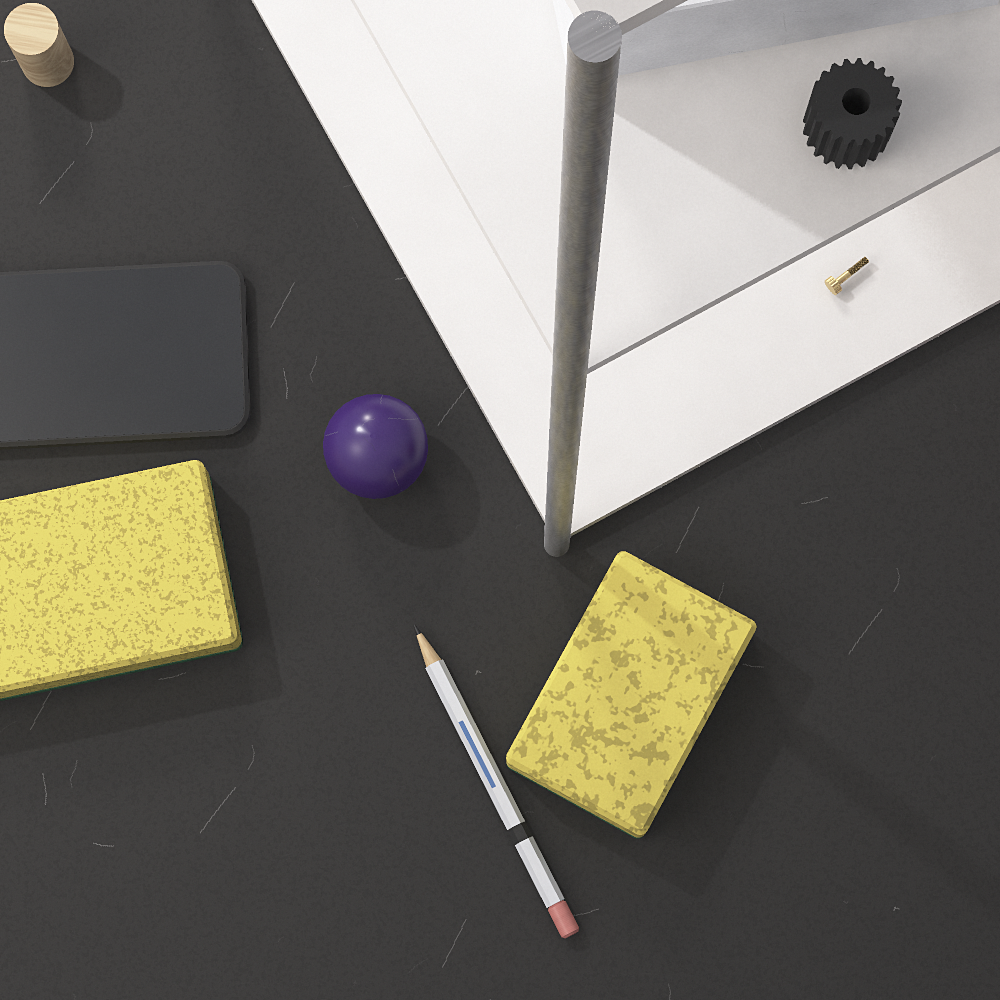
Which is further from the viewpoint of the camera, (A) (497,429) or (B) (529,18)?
(A) (497,429)

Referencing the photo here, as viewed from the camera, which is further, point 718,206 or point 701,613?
point 701,613

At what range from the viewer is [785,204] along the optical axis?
796 mm

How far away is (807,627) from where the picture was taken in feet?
3.51

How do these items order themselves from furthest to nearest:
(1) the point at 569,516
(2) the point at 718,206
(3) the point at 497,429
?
(3) the point at 497,429
(1) the point at 569,516
(2) the point at 718,206

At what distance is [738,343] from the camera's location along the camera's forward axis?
108.1 centimetres

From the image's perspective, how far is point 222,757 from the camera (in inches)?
41.83

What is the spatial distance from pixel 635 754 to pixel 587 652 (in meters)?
0.04

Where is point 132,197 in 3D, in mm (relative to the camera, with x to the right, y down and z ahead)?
(-145, -119, 1101)

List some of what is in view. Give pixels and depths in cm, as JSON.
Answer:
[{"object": "ball", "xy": [375, 446], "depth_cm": 104.3}, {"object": "sponge", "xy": [630, 694], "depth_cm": 103.8}]

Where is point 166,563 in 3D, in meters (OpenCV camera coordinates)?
(-0.125, 0.024, 1.049)

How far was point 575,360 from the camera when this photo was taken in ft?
2.44

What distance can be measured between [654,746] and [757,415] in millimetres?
137

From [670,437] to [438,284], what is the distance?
10.8cm

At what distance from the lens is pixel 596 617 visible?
1.04 metres

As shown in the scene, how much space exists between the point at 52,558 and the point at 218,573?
63mm

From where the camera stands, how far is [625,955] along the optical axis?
1048 mm

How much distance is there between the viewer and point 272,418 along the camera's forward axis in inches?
42.73
